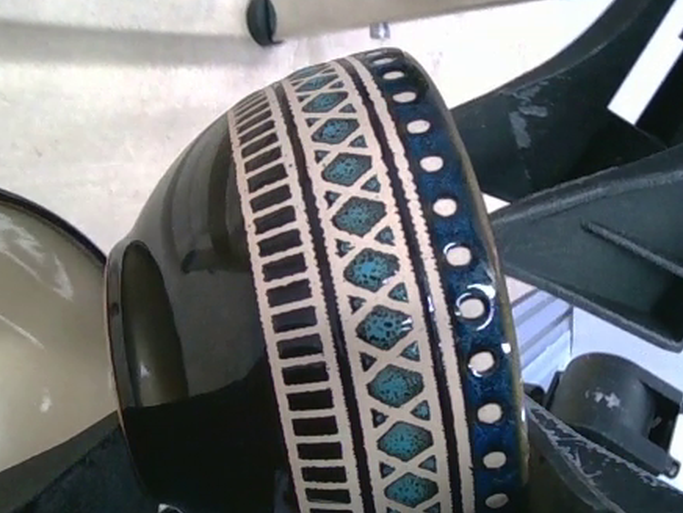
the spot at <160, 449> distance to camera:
4 in
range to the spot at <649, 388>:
16 in
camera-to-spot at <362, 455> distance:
4 in
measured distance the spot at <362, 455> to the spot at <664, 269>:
6 in
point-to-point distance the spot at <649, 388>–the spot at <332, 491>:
15 in
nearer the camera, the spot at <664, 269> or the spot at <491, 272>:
the spot at <491, 272>
